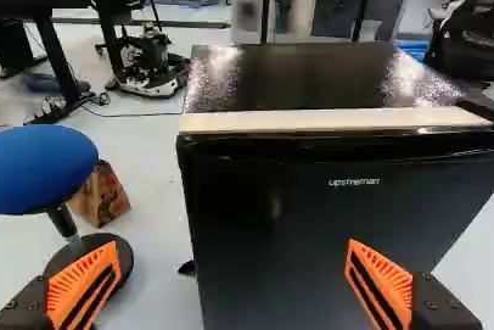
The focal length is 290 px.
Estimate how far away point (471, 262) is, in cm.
112.1
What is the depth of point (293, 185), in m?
0.392
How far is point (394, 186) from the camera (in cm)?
40.4
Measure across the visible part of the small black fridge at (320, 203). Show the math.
True size ~ 45.1 cm
Endpoints: (186, 208), (489, 198)
Size in pixels = sqrt((489 - 186)**2 + (208 - 198)**2) = 303 px
